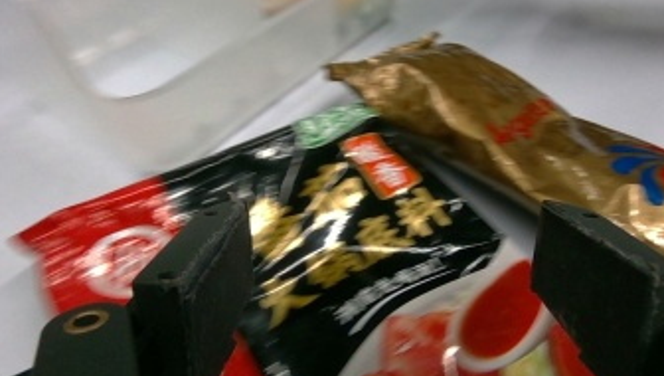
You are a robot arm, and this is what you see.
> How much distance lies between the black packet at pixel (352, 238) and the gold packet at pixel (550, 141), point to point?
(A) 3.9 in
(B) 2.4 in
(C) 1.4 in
A
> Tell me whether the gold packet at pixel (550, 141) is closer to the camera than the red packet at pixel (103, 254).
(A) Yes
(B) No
B
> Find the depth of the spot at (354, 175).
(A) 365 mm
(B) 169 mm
B
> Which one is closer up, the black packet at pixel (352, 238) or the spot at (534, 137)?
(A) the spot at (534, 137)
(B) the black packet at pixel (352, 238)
B
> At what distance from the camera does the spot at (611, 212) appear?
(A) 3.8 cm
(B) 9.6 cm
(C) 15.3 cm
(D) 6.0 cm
C
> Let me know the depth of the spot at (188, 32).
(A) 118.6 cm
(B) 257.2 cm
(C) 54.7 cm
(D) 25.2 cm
D
